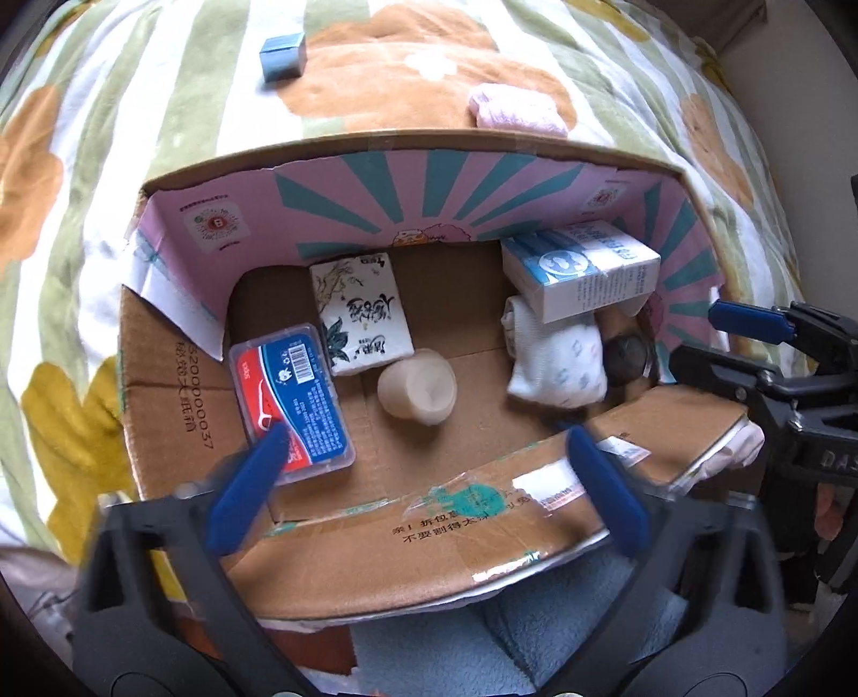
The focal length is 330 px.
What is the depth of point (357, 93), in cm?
22.4
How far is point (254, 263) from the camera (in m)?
0.179
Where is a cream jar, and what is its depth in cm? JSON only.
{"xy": [417, 387], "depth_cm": 17.8}
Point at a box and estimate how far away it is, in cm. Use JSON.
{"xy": [177, 408], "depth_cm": 10.9}
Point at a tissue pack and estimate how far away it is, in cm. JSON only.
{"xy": [362, 317], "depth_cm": 18.6}
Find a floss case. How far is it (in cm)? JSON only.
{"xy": [293, 397], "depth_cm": 16.2}
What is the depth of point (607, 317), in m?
0.236
